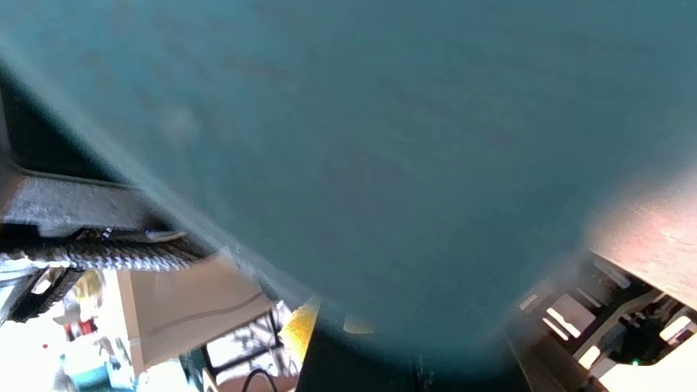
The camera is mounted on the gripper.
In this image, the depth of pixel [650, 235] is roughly 0.28 metres.
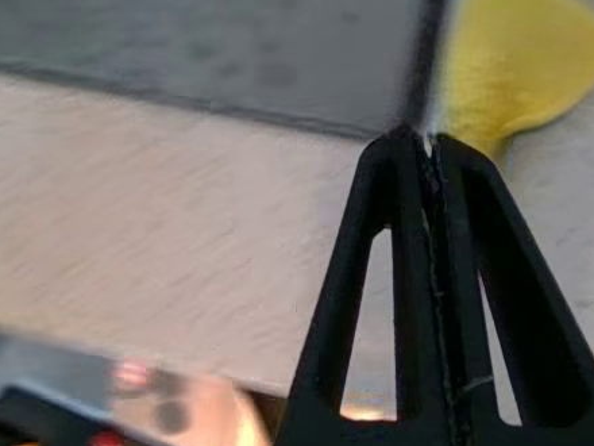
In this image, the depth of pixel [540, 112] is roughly 0.32 metres.
